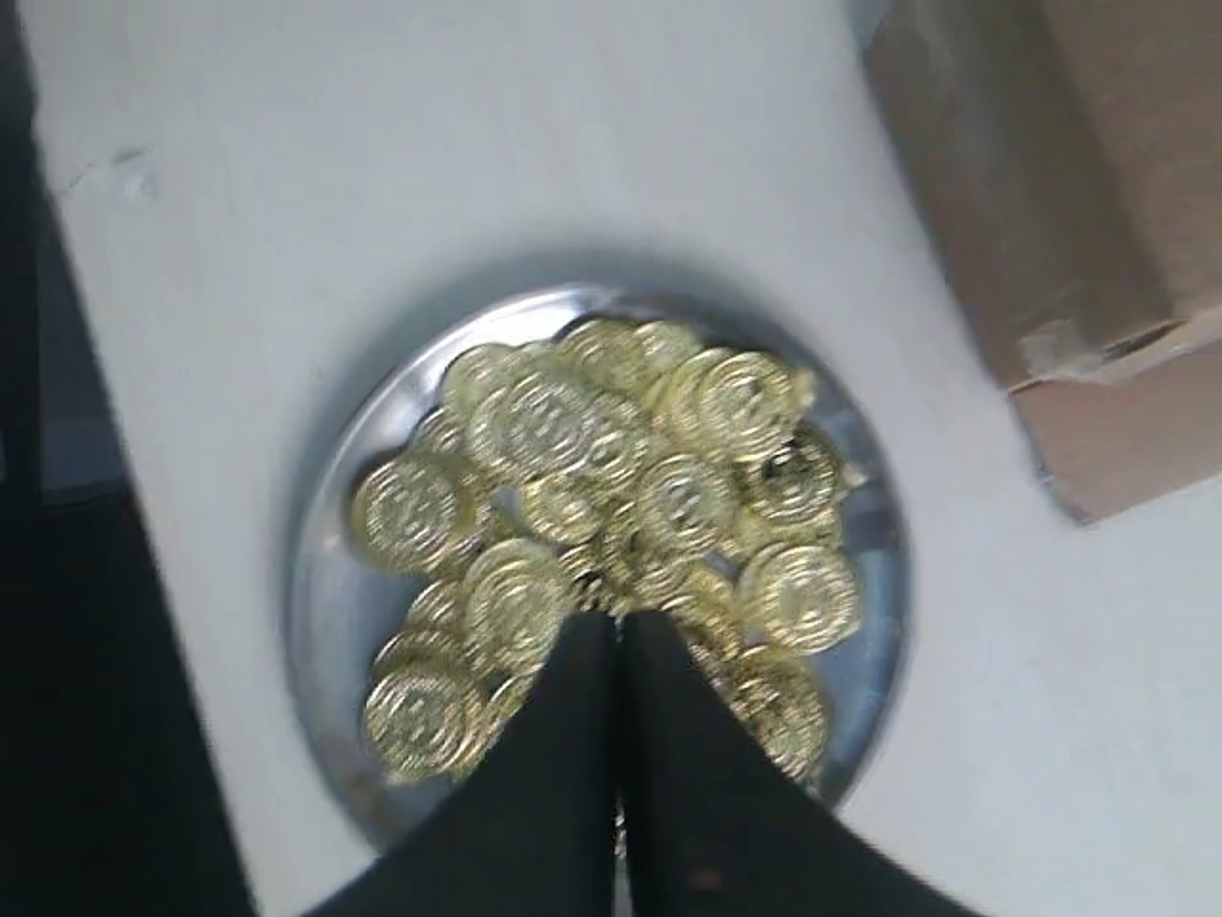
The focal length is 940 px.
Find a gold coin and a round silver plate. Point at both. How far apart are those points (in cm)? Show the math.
Gold coin: at (684, 495), depth ≈ 31.7 cm
Round silver plate: at (346, 610), depth ≈ 31.1 cm
Offset in the image plane ≈ 11.8 cm
Depth offset = 31.7 - 31.1 = 0.6 cm
Total distance = √(offset in the image plane² + depth offset²) = √(11.8² + 0.6²) = 11.8 cm
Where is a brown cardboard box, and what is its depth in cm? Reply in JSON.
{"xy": [1054, 123], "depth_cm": 24.1}
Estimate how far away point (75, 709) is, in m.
0.315
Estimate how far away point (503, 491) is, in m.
0.320
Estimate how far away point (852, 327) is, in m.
0.330
